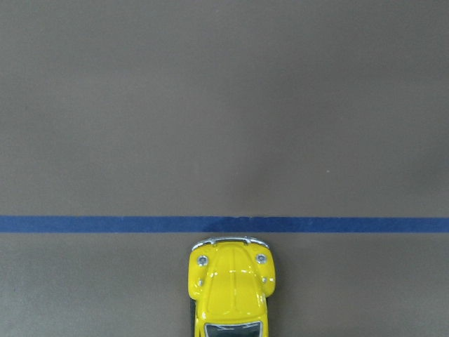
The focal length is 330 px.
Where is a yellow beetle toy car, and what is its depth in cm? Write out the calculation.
Pixel: (231, 268)
Edge pixels: (188, 286), (274, 286)
Apparent size = 274 − 188 = 86 px
True size ≈ 4.7 cm
Distance = focal length × true size ÷ apparent size = 330 × 4.7 ÷ 86 = 18.0 cm
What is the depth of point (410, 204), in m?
0.199
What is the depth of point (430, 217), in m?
0.202
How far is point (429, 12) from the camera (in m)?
0.173
